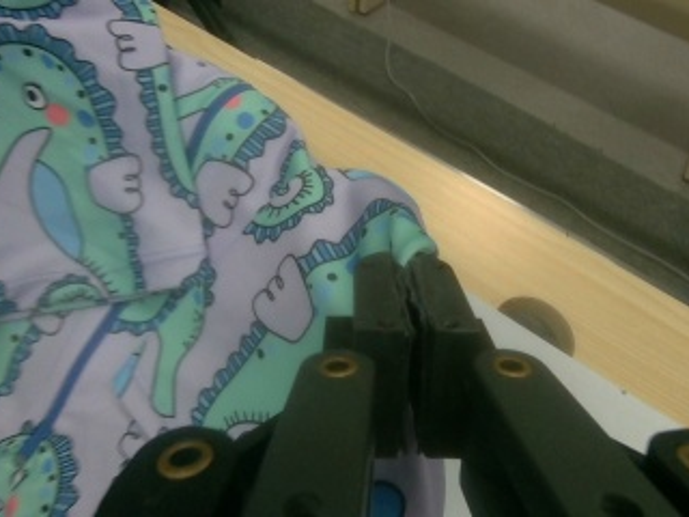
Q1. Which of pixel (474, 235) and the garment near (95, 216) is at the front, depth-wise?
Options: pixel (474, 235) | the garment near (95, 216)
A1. the garment near (95, 216)

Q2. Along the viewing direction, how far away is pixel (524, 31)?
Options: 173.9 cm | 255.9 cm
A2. 173.9 cm

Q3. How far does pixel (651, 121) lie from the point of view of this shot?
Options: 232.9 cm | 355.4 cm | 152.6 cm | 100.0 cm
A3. 152.6 cm

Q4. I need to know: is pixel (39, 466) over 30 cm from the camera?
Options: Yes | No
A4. No

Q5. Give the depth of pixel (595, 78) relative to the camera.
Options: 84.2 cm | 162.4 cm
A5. 162.4 cm

